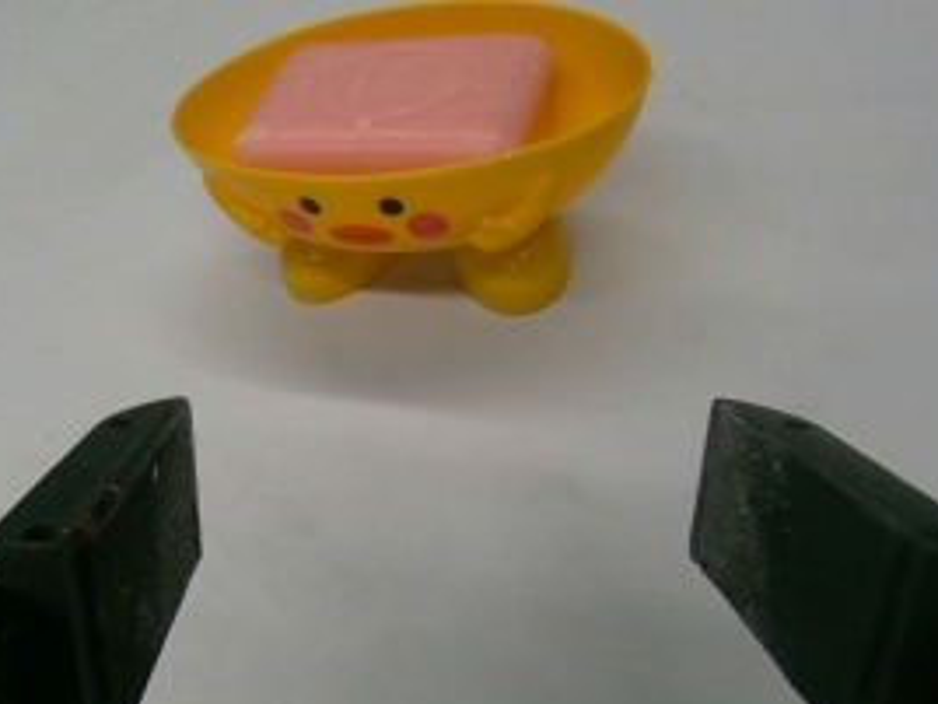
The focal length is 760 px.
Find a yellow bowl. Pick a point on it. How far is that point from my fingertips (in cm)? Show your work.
Where the fingertips would meet: pixel (443, 478), depth ≈ 11.2 cm
Yellow bowl: pixel (491, 201), depth ≈ 17.3 cm
Forward = object depth - fingertip depth = 17.3 - 11.2 = 6.1 cm
Right of the fingertips ≈ 1.6 cm
Down from the fingertips ≈ -5.9 cm
Total distance = sqrt(forward^2 + right^2 + down^2) = sqrt(6.1^2 + 1.6^2 + (-5.9)^2) = 8.6 cm
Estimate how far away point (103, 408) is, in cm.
23.2
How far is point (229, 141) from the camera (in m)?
0.221
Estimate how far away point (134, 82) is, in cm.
35.3
